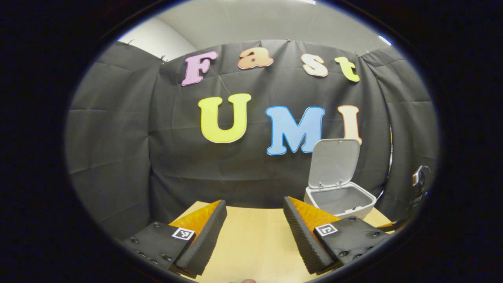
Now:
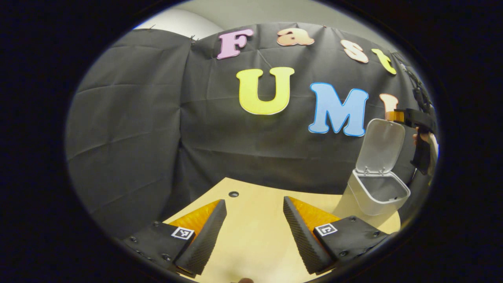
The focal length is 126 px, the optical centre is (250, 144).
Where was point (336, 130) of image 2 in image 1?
[294, 150]
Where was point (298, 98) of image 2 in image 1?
[255, 123]
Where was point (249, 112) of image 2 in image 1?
[210, 141]
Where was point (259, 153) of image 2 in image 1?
[224, 178]
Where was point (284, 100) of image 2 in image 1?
[241, 127]
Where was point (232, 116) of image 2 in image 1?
[195, 144]
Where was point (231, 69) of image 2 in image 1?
[194, 97]
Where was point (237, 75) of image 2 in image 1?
[199, 104]
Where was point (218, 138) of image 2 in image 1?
[185, 165]
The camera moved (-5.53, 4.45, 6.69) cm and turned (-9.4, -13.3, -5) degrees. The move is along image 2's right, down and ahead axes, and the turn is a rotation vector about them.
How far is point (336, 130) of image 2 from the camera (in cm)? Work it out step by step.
Same point in image 1: (294, 150)
Lens distortion: too large to triangulate
Estimated depth ~ 59.9 cm
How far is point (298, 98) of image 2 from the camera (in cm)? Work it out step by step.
Same point in image 1: (255, 123)
Lens distortion: too large to triangulate
Estimated depth ~ 65.1 cm
